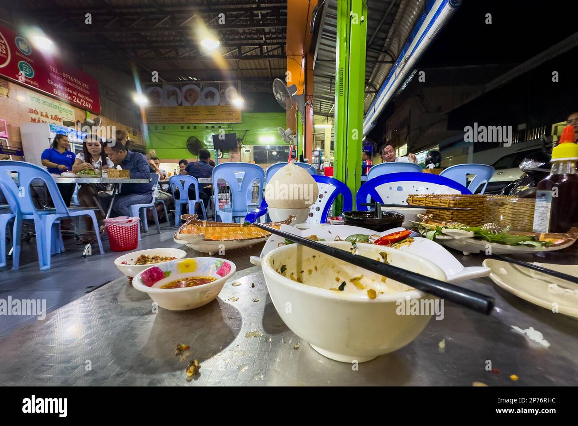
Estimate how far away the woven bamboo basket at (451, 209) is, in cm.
113.9
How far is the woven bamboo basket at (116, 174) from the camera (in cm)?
381.8
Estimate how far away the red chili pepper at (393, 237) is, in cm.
72.3
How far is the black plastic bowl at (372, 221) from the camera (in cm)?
88.5
